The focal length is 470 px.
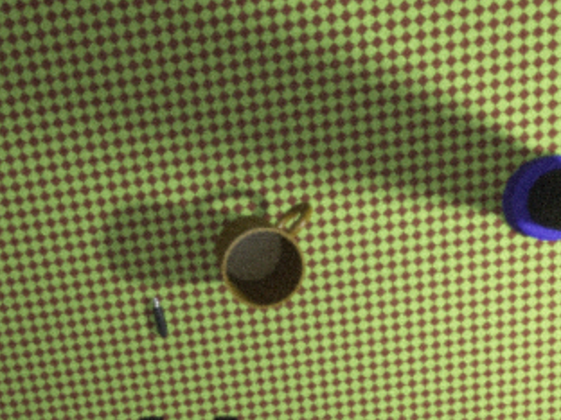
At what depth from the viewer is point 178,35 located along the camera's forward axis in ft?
1.604

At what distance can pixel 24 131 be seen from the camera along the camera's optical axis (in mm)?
464

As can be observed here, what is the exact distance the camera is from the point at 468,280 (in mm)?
578

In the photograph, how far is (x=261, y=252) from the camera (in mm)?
524

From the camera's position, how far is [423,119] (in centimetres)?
54.9

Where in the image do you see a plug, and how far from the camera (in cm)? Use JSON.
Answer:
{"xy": [159, 318], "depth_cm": 49.9}

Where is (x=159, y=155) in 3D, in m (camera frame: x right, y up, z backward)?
(-0.133, 0.058, -0.495)

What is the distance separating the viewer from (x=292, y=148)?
0.523 meters

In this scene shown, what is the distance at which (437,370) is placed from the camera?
1.914 feet

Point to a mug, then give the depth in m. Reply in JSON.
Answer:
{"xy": [263, 257], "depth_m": 0.525}

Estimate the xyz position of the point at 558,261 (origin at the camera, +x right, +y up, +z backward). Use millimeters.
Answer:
(299, -62, -596)

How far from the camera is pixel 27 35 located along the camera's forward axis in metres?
0.457
